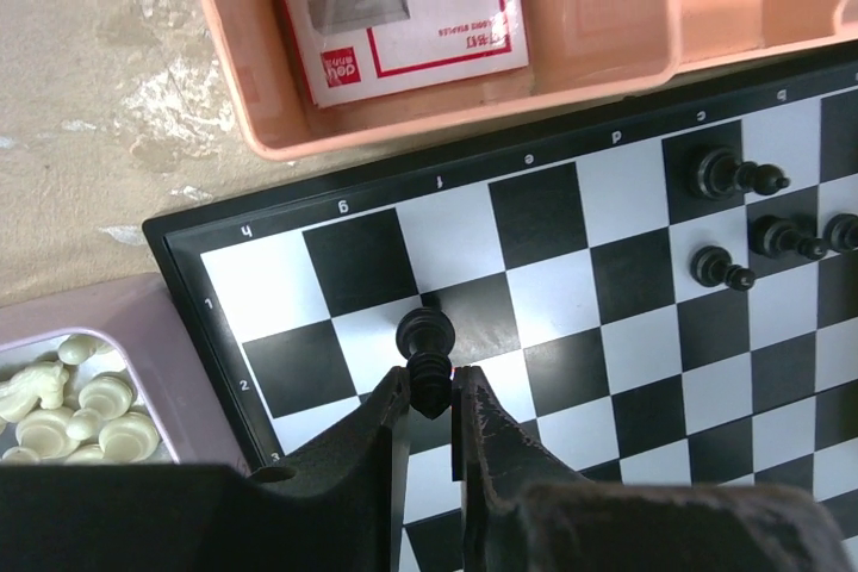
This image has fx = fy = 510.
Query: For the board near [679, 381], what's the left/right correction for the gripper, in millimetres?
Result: 95 mm to the right or so.
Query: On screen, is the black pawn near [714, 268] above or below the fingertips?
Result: The black pawn near [714, 268] appears above the fingertips in the photo.
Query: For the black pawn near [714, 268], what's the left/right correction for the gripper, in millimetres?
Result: 99 mm to the right or so.
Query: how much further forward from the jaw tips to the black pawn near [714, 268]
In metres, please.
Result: 0.051 m forward.
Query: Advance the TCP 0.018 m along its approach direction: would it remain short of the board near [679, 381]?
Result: Yes.
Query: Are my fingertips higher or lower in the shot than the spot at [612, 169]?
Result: The fingertips are lower in the shot.
